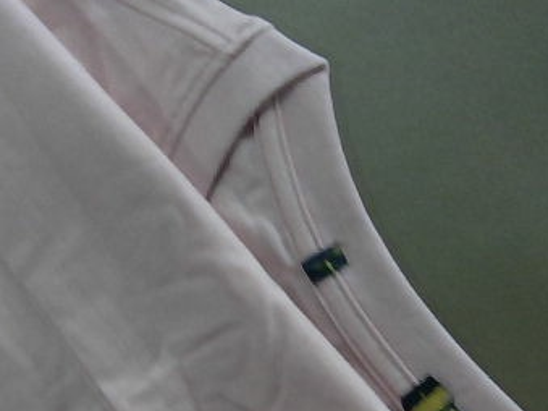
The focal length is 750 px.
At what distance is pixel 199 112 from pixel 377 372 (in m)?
0.097

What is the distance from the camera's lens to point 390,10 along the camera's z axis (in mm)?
239

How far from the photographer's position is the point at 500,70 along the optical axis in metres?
0.230

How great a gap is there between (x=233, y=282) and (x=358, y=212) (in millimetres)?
45

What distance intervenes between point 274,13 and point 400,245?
0.276ft

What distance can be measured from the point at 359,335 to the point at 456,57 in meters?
0.088

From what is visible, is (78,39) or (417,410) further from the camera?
(78,39)

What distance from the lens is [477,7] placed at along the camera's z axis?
23.5cm

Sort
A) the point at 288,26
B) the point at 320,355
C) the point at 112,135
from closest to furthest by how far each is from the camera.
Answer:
the point at 320,355 < the point at 112,135 < the point at 288,26

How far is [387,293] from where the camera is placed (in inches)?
8.68

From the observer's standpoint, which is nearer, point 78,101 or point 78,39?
point 78,101

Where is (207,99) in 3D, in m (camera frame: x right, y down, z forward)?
(-0.021, -0.033, 0.239)

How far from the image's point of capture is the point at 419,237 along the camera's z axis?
0.224 m

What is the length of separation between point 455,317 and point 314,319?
0.040 m

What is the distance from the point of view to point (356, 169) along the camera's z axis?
0.761 ft

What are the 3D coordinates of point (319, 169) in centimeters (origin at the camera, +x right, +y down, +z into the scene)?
(1.4, -1.1, 23.2)

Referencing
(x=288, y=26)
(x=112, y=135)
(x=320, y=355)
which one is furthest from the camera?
(x=288, y=26)

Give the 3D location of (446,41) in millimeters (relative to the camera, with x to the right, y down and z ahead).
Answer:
(52, -49, 234)

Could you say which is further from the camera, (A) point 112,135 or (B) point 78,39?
(B) point 78,39

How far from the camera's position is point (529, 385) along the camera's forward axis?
21.1 centimetres

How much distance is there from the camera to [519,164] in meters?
0.224

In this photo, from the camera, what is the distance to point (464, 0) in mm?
236
